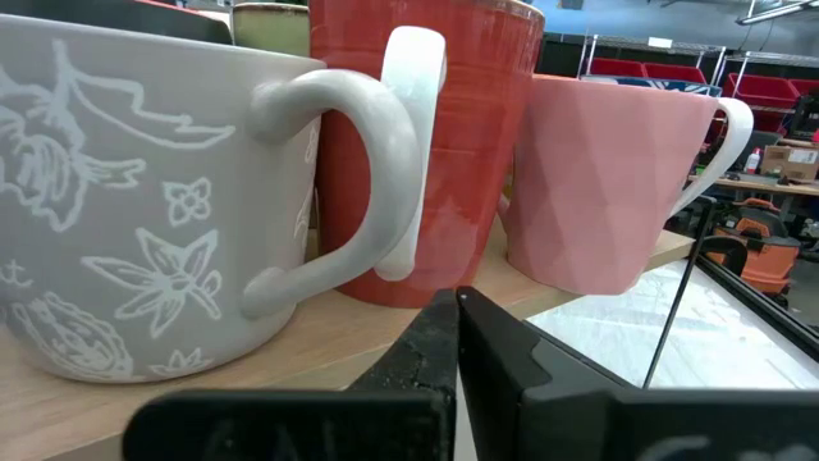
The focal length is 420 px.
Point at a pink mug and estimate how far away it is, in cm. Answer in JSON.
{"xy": [609, 140], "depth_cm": 17.6}
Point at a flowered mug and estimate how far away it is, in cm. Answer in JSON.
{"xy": [160, 126], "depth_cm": 8.7}
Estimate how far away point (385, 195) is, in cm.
8.7
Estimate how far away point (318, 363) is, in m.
0.133
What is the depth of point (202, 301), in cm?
10.8
